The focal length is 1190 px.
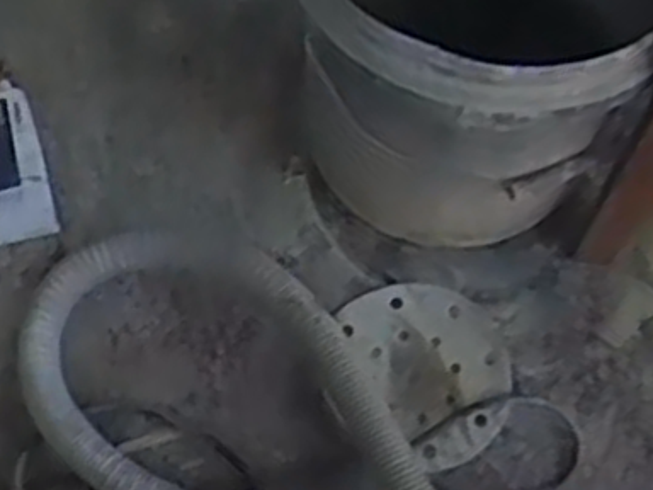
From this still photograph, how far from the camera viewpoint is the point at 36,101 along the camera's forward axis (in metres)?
1.005

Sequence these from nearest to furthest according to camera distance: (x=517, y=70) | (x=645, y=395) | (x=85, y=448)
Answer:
1. (x=517, y=70)
2. (x=85, y=448)
3. (x=645, y=395)

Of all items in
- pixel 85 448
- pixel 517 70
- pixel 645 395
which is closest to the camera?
pixel 517 70

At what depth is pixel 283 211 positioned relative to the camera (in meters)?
0.981

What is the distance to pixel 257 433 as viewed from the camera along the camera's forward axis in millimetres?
881

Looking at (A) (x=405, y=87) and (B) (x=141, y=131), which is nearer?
(A) (x=405, y=87)

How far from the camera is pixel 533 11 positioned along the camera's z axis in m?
1.025

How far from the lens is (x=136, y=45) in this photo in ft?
3.474

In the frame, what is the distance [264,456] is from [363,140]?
0.241m

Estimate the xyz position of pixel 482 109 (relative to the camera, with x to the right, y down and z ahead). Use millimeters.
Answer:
(95, -84, 759)

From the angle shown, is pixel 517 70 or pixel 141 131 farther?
pixel 141 131

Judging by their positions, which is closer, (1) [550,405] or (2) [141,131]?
(1) [550,405]

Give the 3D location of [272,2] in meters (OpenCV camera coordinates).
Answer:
(-0.048, -0.213, 1.051)

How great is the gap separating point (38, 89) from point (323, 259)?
0.293m

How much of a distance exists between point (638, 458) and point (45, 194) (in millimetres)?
499

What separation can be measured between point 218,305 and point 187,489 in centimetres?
15.5

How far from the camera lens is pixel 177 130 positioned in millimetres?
1015

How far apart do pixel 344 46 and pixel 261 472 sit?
1.023 feet

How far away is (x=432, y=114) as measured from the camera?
0.778m

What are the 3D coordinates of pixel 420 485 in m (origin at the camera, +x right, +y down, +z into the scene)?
(0.062, 0.162, 0.815)

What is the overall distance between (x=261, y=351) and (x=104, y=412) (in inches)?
5.04

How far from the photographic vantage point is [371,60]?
762 mm

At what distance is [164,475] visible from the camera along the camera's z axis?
869 millimetres
